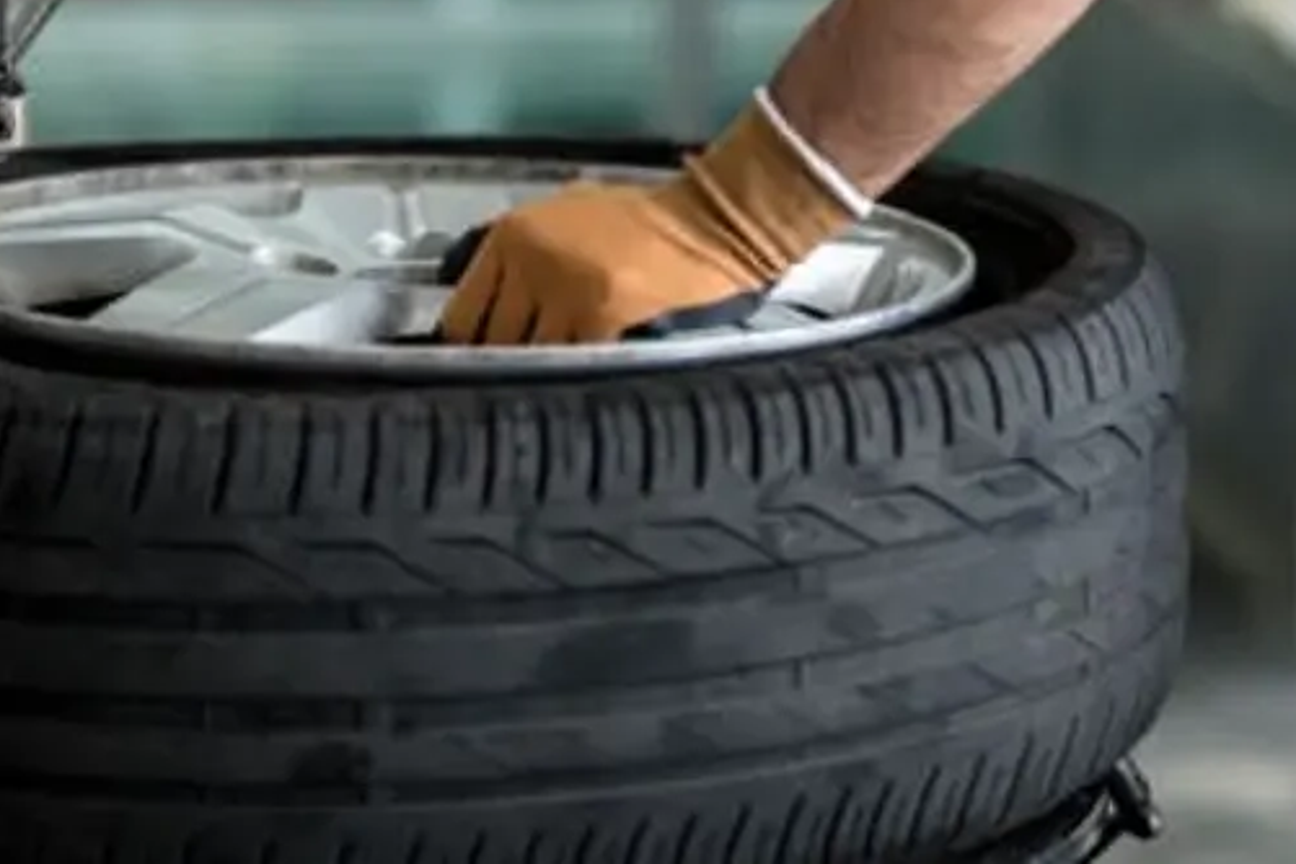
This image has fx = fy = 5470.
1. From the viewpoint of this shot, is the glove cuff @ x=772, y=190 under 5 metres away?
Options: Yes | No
Yes
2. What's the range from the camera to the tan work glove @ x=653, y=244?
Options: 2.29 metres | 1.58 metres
2.29 metres
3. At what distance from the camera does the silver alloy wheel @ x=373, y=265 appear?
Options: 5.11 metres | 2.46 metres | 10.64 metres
2.46 metres
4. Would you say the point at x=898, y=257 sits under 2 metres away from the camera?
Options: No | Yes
No
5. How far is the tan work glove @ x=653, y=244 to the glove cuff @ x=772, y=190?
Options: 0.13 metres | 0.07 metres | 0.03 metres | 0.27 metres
0.07 metres
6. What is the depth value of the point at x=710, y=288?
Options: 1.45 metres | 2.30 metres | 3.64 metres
2.30 metres
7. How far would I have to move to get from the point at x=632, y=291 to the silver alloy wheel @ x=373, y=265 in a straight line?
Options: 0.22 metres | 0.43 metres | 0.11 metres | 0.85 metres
0.22 metres
